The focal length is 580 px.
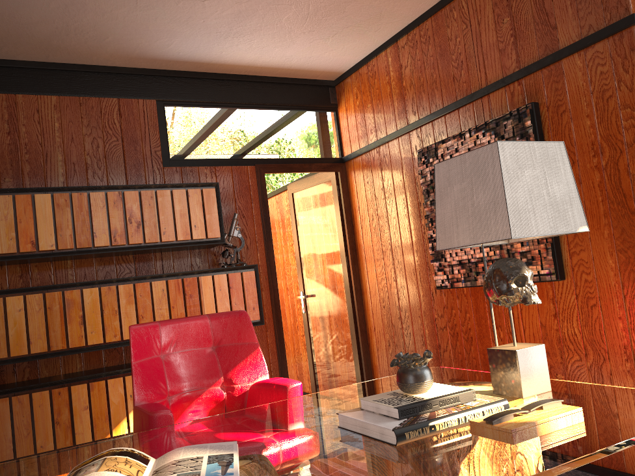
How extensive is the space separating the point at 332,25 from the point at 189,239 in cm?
157

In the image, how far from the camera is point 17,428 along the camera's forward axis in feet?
9.72

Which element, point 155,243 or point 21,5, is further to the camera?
point 155,243

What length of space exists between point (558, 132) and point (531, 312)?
2.98ft

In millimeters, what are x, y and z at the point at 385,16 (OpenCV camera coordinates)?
(410, -1335, 3483)

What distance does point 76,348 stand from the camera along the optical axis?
3165mm

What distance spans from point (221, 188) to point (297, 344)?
6.76 feet

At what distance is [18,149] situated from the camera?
3.42 metres

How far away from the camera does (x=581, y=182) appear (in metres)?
2.65

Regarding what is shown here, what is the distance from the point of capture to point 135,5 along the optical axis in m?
2.99

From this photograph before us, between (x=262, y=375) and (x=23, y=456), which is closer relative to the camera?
(x=262, y=375)

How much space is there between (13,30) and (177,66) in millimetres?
1016

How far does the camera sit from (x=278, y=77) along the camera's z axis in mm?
4262

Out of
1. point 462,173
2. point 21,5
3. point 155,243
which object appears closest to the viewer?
point 462,173

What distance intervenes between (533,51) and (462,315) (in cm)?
150

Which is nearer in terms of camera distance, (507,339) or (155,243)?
(507,339)

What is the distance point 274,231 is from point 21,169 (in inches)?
106

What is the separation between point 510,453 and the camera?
1.21 m

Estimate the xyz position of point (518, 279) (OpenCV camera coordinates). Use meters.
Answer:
(0.60, 0.12, 1.71)

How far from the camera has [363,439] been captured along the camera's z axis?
1.45m

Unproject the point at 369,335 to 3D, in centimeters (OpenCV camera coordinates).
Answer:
(39, 73, 432)

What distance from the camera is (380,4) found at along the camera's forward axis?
10.9 feet

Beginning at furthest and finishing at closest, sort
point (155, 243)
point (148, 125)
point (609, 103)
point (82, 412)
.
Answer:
point (148, 125) → point (155, 243) → point (82, 412) → point (609, 103)
